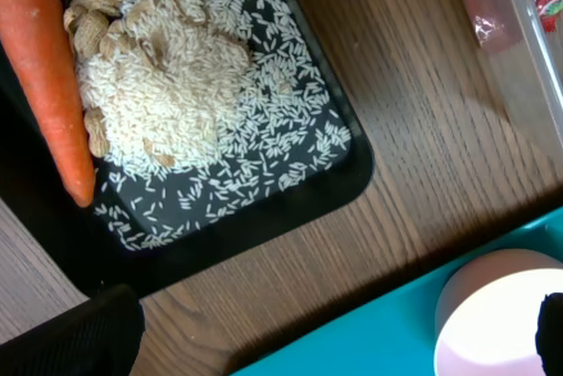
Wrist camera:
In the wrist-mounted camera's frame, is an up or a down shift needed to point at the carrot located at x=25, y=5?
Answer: up
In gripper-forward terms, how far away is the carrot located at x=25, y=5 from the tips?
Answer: 13.9 cm
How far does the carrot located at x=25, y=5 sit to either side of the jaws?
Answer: 15.2 cm left
